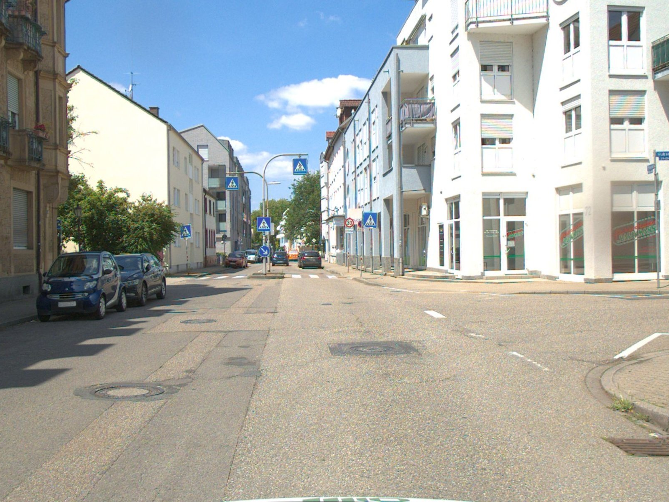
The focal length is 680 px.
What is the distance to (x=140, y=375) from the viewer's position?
8.21 m

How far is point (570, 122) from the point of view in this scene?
81.8 feet

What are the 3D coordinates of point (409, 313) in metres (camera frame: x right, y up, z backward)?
(1.68, -1.31, -15.04)

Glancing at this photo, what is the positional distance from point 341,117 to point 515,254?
120 ft

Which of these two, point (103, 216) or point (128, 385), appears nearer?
point (128, 385)

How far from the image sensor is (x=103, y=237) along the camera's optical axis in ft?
134

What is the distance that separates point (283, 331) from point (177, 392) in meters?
5.28

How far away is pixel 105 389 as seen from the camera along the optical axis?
737 centimetres

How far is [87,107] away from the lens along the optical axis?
44.7 m

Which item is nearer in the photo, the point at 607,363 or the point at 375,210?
the point at 607,363

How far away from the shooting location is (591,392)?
23.3ft

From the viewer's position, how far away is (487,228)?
2782cm

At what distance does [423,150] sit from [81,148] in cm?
2362

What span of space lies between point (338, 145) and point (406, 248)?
2494cm

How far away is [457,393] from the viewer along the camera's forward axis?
277 inches

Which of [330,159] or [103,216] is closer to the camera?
[103,216]

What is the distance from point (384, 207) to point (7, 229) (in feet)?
69.0

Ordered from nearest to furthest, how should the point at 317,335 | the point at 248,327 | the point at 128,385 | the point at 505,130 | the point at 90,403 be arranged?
1. the point at 90,403
2. the point at 128,385
3. the point at 317,335
4. the point at 248,327
5. the point at 505,130

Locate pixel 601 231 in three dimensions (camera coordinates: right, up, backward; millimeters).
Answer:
(9147, 625, -23327)

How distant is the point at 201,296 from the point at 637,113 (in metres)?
16.1

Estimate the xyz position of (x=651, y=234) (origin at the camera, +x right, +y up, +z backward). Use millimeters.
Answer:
(11021, 548, -23721)

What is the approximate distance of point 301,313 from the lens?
1540 centimetres

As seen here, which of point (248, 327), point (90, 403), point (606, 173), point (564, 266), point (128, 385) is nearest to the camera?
point (90, 403)
